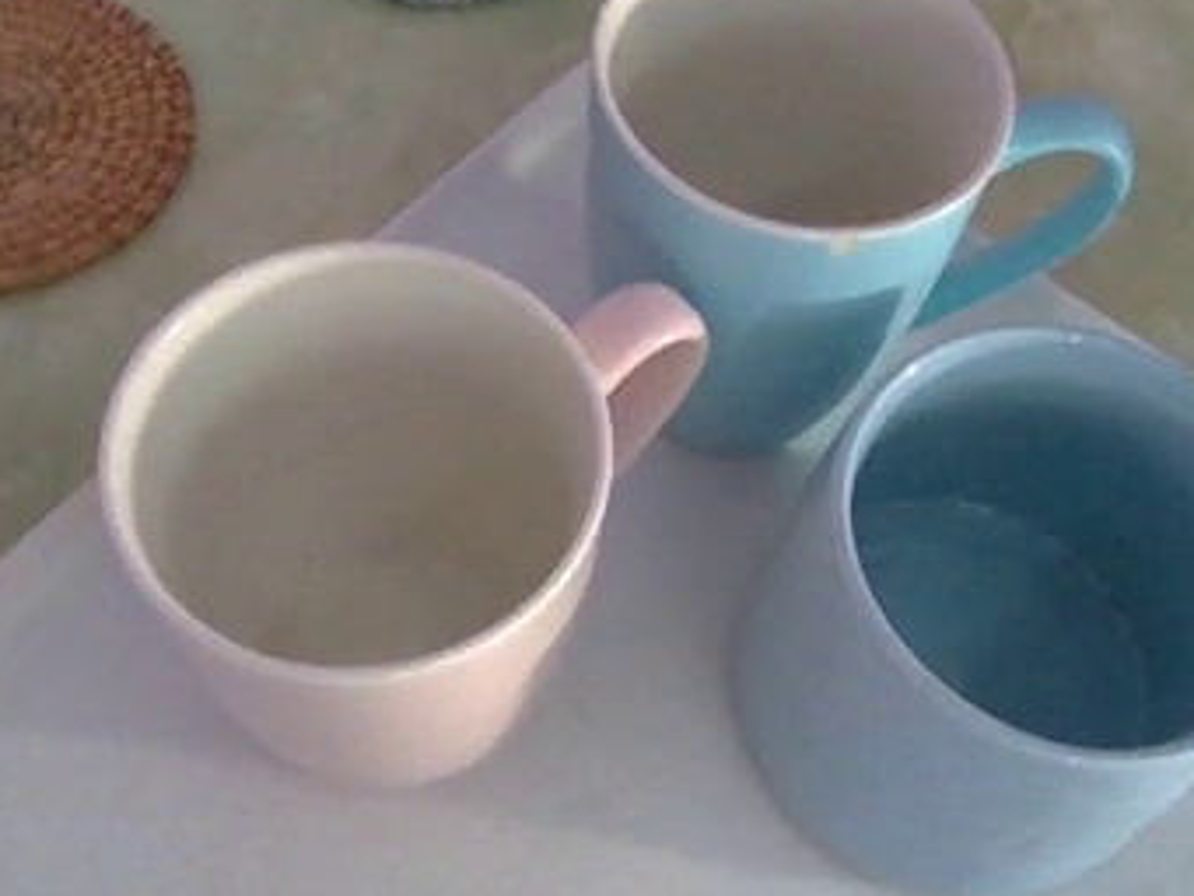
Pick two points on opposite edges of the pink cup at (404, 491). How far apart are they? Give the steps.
Actual size ≈ 8.3 cm
Edge pixels: (135, 355), (588, 585)
Size in the image = √((588 - 135)² + (585 - 355)²) = 508 px
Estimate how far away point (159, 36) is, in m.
0.38
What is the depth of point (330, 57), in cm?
39.0
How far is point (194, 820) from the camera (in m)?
0.29
